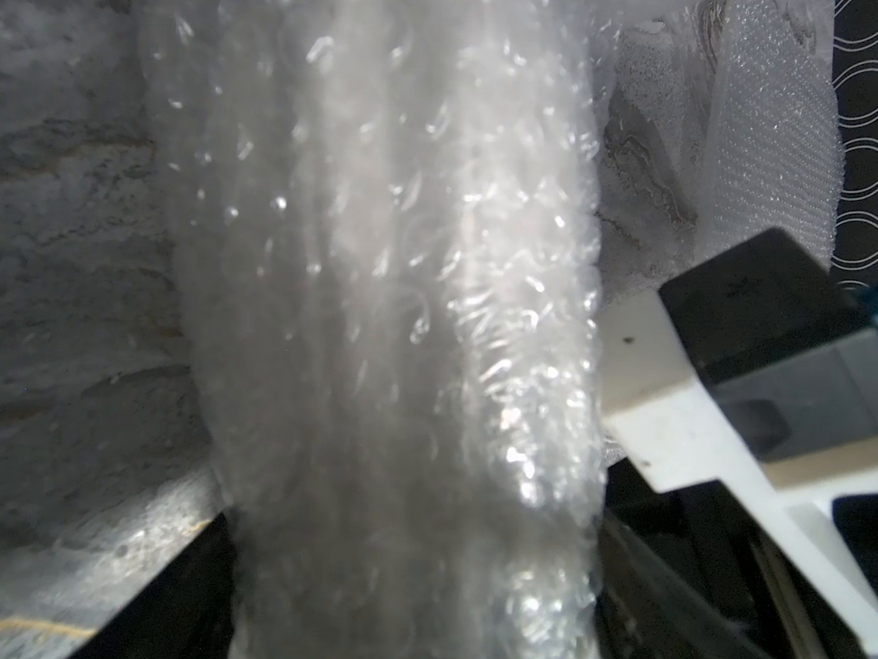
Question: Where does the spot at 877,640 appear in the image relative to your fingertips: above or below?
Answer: below

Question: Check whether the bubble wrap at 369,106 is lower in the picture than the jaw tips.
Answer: no

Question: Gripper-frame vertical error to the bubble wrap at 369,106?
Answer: 0.086 metres up

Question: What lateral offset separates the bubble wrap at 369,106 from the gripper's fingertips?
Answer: 0.007 metres left

